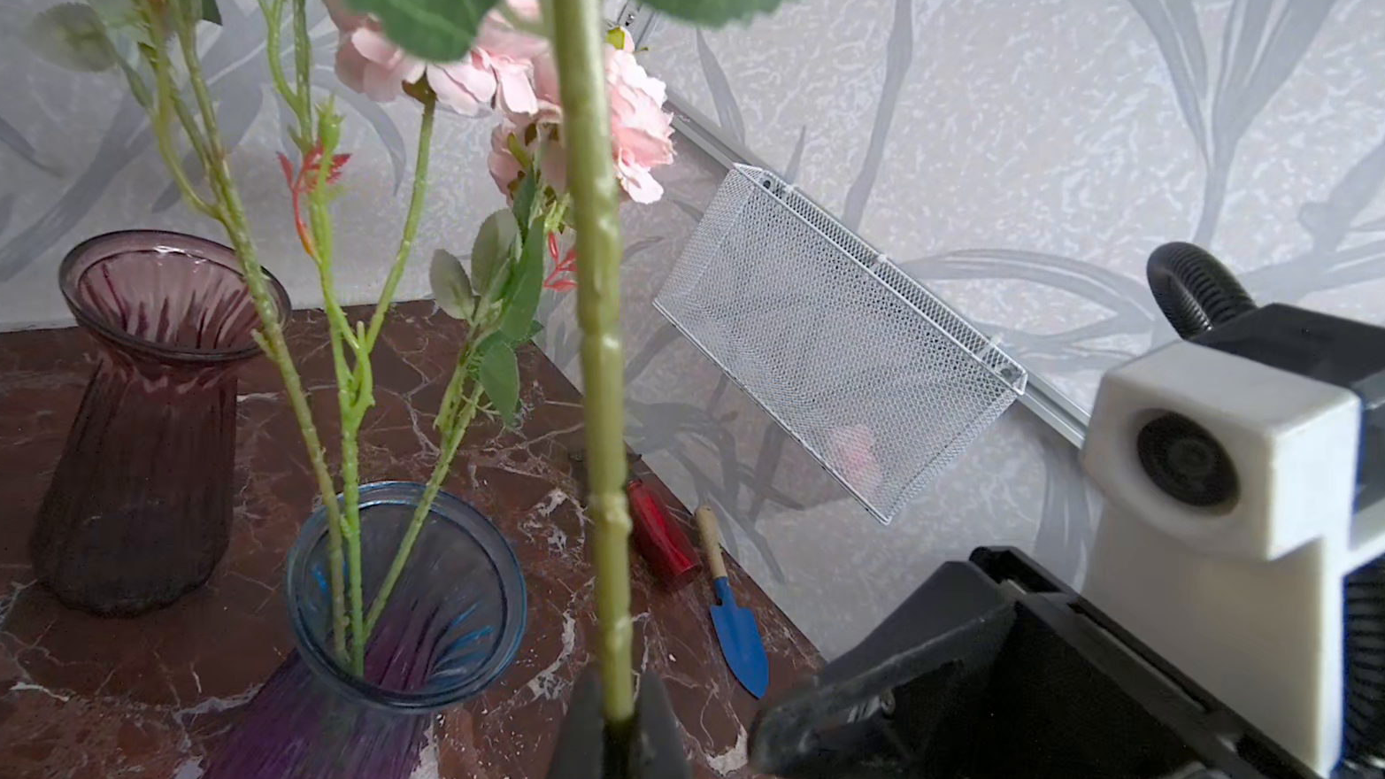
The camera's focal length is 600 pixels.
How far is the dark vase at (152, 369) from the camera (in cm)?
35.1
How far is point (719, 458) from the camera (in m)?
0.815
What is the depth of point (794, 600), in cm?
78.1
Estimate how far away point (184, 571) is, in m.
0.383
